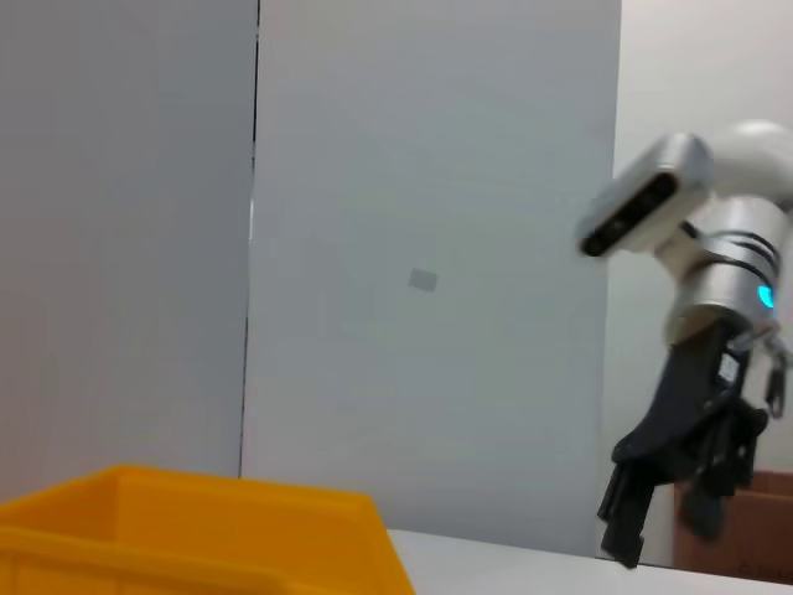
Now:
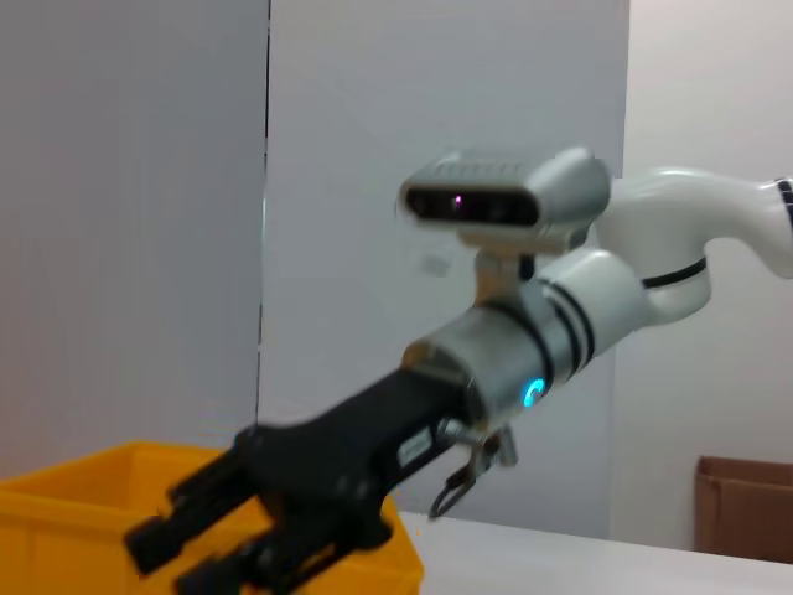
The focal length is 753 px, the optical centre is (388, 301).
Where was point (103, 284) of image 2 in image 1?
[87, 301]
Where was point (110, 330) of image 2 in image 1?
[95, 348]
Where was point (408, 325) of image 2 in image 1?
[396, 339]
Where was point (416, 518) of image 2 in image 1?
[408, 537]
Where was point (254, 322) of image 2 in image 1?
[240, 336]
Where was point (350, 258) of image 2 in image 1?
[338, 271]
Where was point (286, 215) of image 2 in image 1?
[274, 227]
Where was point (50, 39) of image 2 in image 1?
[35, 51]
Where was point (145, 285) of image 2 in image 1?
[130, 301]
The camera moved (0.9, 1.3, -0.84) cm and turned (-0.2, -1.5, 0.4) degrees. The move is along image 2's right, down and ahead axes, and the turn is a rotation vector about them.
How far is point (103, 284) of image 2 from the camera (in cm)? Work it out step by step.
Match in image 1: (87, 301)
Lens distortion: small
Without the rotation = (87, 301) rotated by (0.2, 1.5, -0.4) degrees = (110, 300)
Disparity in y = 300 − 284 = 16 px
Pixels from centre = 300 − 301 = -1 px
Depth = (focal length × move down − pixels from centre × move ahead) / disparity = (753 × 1.3 − (-1) × (-0.84)) / 16 = (978.9 − 0.84) / 16 = 978.06 / 16 = 61.1 cm
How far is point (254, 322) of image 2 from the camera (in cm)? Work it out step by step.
Match in image 1: (240, 336)
Lens distortion: small
Without the rotation = (240, 336) rotated by (0.2, 1.5, -0.4) degrees = (261, 334)
Disparity in y = 334 − 322 = 12 px
Pixels from centre = 334 − 301 = 33 px
Depth = (focal length × move down − pixels from centre × move ahead) / disparity = (753 × 1.3 − 33 × (-0.84)) / 12 = (978.9 − (-27.72)) / 12 = 1006.62 / 12 = 83.9 cm
